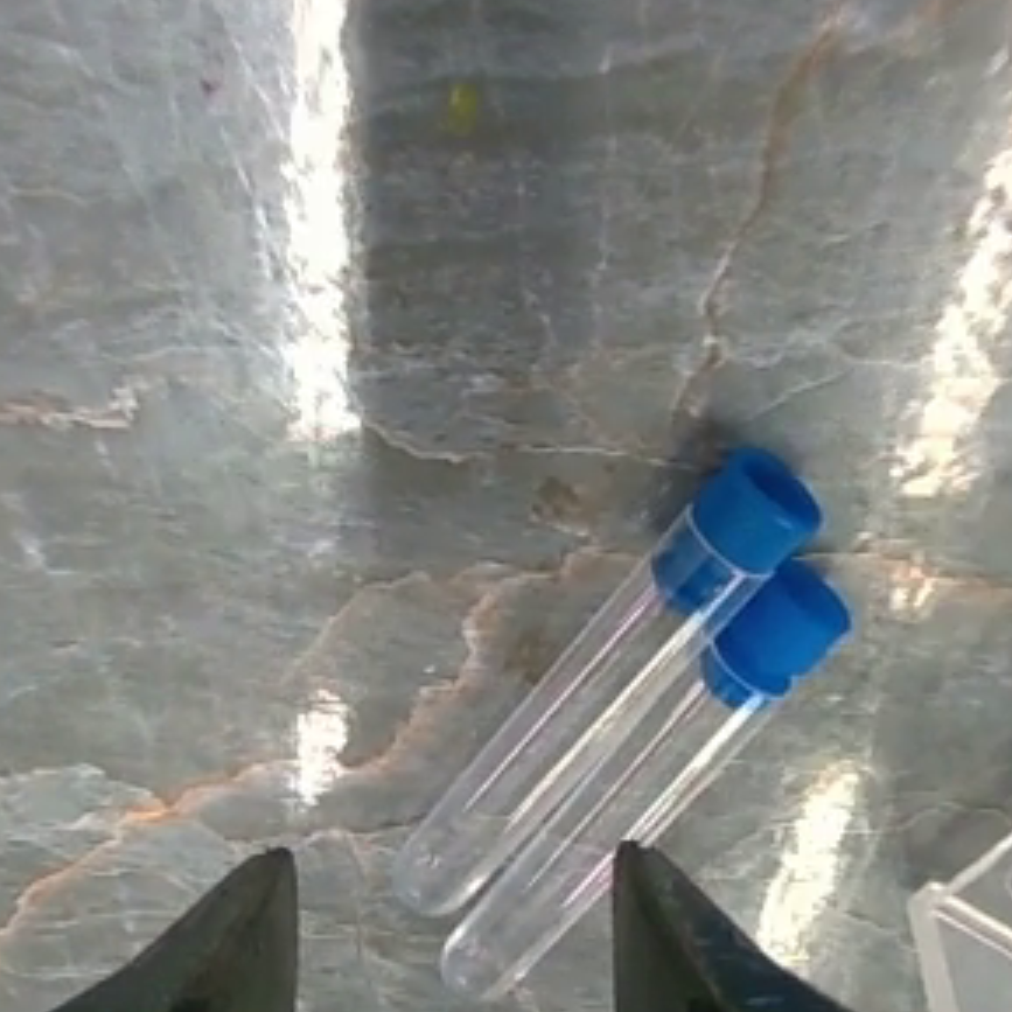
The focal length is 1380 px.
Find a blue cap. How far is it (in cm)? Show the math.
Position in the image: (793, 621)
Edge pixels: (717, 696), (829, 585)
Span in pixels = sqrt((829 - 717)^2 + (696 - 585)^2) = 158 px
Real span: about 1.9 cm
Depth = focal length * real span / span in pixels = 1380 * 1.9 / 158 = 16.6 cm
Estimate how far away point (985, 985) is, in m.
0.217
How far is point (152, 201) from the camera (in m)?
0.149
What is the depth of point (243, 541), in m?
0.176
